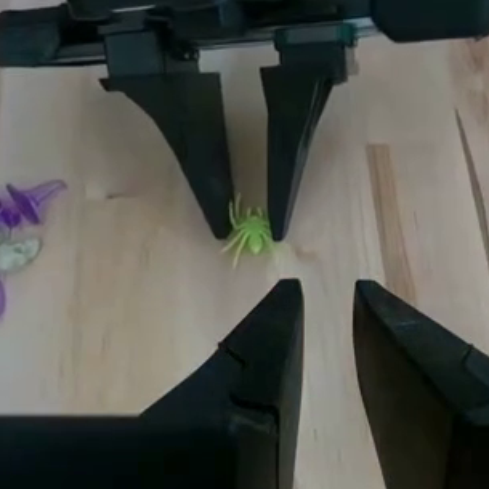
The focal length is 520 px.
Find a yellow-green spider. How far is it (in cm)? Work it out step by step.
Location: (246, 233)
Opposite edges: (235, 199), (250, 254)
Apparent size = sqrt((250 - 235)^2 + (254 - 199)^2) = 57 px
Real size ≈ 2.5 cm
Depth = focal length * real size / apparent size = 520 * 2.5 / 57 = 22.8 cm
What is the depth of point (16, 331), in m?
0.221
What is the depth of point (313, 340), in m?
0.212
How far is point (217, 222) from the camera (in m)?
0.218
